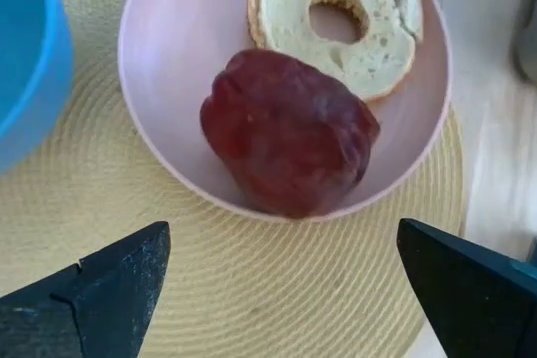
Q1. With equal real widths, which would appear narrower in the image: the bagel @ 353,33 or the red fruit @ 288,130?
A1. the bagel

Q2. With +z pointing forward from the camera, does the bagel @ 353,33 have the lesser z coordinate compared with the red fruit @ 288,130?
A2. no

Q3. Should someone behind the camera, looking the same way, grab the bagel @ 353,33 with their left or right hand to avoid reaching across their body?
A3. right

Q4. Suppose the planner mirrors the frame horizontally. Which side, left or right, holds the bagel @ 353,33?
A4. left

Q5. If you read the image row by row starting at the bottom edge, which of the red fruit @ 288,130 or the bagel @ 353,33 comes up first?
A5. the red fruit

